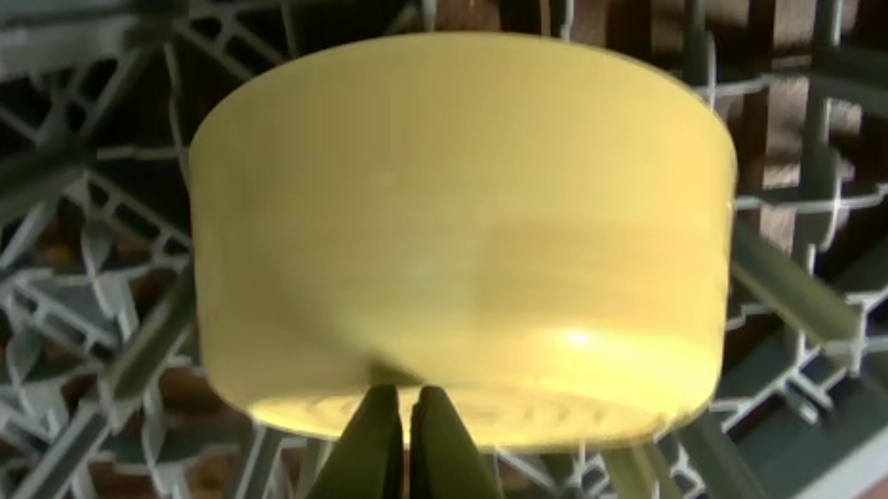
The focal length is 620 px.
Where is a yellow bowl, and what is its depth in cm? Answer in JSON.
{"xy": [464, 183], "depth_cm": 9.4}
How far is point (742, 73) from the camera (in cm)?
18.5
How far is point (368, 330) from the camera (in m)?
0.095
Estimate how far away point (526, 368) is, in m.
0.093
